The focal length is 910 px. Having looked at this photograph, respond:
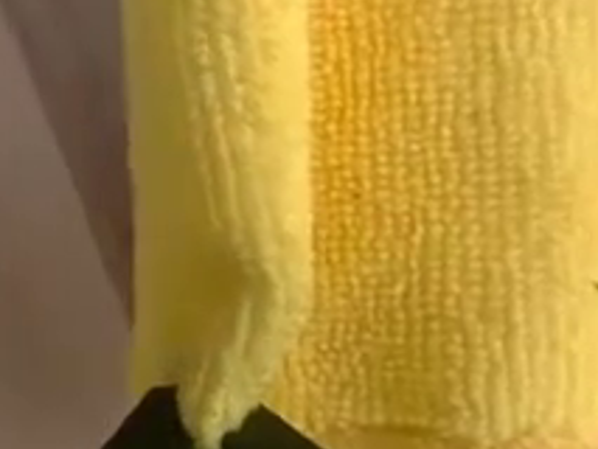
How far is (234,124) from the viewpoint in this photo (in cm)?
10.4

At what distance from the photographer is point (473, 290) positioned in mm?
116

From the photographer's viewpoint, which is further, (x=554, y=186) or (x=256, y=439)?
(x=554, y=186)

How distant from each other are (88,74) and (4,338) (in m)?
0.041

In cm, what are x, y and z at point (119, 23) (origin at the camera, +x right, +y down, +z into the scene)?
(-2.6, -2.9, 13.1)

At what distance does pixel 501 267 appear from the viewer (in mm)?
116

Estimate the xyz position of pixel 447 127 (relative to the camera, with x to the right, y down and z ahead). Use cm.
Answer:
(1.7, -1.2, 11.6)

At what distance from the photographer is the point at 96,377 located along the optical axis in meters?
0.132

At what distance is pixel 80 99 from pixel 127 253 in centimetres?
2.4

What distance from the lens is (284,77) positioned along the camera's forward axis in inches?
4.19

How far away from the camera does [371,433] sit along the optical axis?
0.382 ft

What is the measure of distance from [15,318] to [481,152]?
6.9 centimetres

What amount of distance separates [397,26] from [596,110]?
0.025m

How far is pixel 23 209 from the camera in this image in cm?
13.1

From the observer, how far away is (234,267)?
0.104 m

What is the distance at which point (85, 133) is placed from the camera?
0.131 meters

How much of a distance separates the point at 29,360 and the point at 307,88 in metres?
0.059

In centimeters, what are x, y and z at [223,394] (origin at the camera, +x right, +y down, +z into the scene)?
(-0.8, 1.8, 9.8)

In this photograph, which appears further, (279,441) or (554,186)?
(554,186)

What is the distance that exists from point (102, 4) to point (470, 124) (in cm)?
5.4
